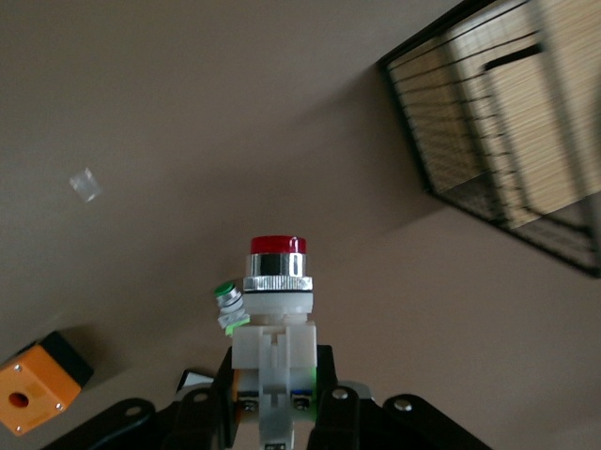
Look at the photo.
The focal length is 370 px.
Does pixel (79, 203) fall at a range of less than 100 cm from the camera? Answer yes or no.
Answer: Yes
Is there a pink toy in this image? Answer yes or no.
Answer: No
Find the red button. Give the pixel, then the depth in centimeters. If something is missing from the image, reply 'unknown'.
Answer: (277, 281), 15.0 cm
Please determine how far apart pixel (382, 16) and pixel (76, 215) are. Report lengths in centimeters. Tell me briefly.
Answer: Best guess: 39.8 cm.
